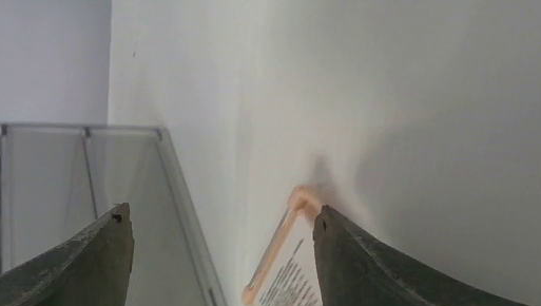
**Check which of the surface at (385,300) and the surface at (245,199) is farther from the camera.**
The surface at (245,199) is the farther one.

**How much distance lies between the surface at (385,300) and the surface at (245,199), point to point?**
Close to 14.1 cm.

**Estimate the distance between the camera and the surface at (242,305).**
It's roughly 22.4 cm from the lens.

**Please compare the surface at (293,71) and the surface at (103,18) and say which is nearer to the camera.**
The surface at (293,71) is nearer.

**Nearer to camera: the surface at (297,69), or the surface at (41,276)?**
Closer: the surface at (41,276)

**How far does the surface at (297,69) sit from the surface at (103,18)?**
roughly 44.9 cm

